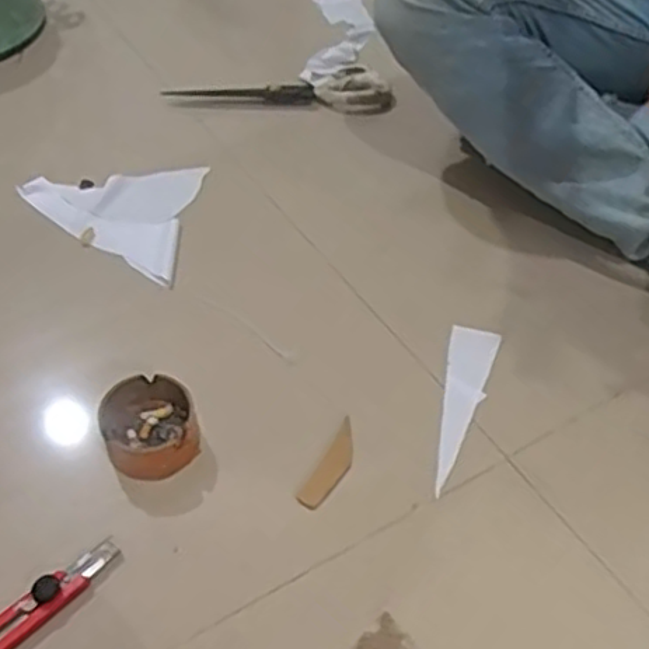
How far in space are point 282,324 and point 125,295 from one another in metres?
0.164

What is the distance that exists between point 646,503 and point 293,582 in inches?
11.77

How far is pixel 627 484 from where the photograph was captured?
70.7 cm

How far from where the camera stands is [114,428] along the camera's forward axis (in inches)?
28.12

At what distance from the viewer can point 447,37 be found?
2.756ft

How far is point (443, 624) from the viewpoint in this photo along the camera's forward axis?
629 millimetres

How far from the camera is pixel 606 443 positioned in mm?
733

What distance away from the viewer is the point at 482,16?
828 millimetres

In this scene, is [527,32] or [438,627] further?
[527,32]

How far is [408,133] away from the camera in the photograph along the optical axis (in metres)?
1.056

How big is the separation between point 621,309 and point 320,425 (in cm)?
33.5

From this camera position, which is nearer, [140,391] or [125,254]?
[140,391]

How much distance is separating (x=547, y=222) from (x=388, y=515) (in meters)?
0.417

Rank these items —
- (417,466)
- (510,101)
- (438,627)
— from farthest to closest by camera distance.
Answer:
1. (510,101)
2. (417,466)
3. (438,627)

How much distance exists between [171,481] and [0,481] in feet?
0.495

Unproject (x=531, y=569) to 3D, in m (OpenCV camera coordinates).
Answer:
(0.162, 0.193, 0.658)

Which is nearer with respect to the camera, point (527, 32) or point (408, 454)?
point (408, 454)

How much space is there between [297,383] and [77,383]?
0.206 metres

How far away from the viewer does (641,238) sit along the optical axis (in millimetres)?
854

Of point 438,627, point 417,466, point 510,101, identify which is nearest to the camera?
point 438,627

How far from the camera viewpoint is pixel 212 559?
660 millimetres

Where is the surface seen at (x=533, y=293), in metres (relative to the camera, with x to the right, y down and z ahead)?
(0.217, -0.032, 0.867)

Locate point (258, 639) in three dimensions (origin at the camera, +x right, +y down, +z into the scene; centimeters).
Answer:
(-5.1, 24.0, 61.9)
